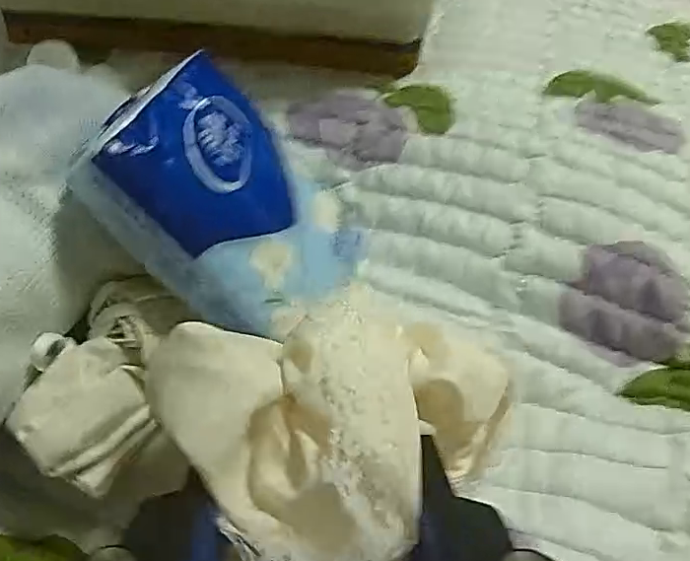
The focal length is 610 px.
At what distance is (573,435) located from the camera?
0.504 feet

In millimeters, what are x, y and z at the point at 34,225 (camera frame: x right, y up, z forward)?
(-70, 13, 124)

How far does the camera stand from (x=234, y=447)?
101 mm

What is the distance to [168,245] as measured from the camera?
12.6cm

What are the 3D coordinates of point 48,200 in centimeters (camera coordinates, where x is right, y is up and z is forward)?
(-6.8, 1.9, 12.8)

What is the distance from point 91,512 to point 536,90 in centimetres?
22.7

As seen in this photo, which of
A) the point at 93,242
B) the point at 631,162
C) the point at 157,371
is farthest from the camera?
the point at 631,162

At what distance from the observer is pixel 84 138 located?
137 mm

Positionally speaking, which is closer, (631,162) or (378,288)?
(378,288)

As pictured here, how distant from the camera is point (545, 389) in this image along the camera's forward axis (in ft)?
0.533

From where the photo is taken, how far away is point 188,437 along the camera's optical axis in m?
0.101

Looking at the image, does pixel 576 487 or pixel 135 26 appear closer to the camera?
pixel 576 487

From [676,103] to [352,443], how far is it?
0.760ft

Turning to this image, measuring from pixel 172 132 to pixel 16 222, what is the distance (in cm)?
4.1

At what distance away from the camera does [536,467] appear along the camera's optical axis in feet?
0.482

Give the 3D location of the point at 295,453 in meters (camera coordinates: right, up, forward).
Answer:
(-0.008, -0.029, 0.100)

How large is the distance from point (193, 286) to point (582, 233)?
0.415 feet

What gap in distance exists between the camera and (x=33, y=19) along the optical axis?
251 mm

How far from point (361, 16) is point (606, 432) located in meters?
0.182

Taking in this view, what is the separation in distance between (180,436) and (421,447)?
0.044 m

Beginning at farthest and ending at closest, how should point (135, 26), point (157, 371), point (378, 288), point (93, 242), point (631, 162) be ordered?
point (135, 26) > point (631, 162) > point (378, 288) > point (93, 242) > point (157, 371)

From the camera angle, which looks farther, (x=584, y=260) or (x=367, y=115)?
(x=367, y=115)

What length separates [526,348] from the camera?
0.556ft
